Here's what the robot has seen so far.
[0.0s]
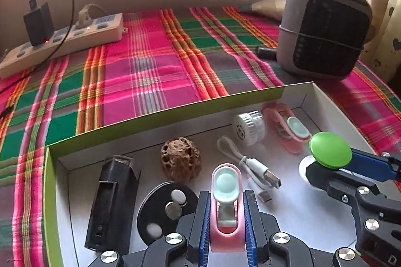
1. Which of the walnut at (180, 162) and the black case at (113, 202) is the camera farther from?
The walnut
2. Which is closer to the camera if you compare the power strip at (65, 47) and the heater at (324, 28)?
The heater
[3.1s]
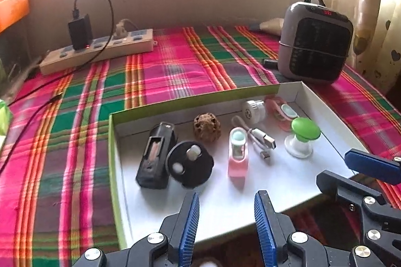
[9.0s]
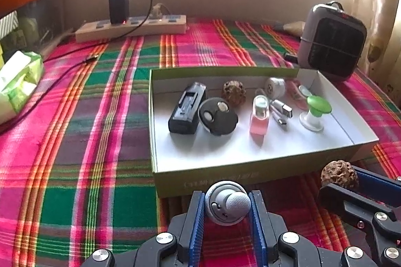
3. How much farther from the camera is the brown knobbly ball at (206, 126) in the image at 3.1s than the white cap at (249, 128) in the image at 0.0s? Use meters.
0.047 m
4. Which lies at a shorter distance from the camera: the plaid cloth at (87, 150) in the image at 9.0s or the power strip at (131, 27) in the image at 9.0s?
The plaid cloth
